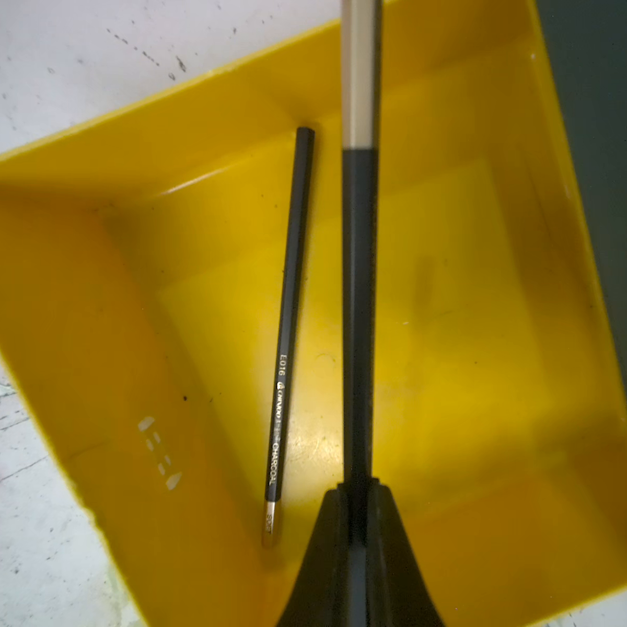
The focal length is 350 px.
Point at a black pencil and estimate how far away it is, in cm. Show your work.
Pixel: (306, 136)
Edges: (267, 546), (306, 127)
Apparent size = √((306 − 267)² + (546 − 127)²) = 421 px
Physical size ≈ 17.7 cm
Distance = focal length × physical size / apparent size = 350 × 17.7 / 421 = 14.7 cm
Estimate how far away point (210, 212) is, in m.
0.149
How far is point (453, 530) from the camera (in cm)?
16.2
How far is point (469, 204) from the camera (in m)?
0.156
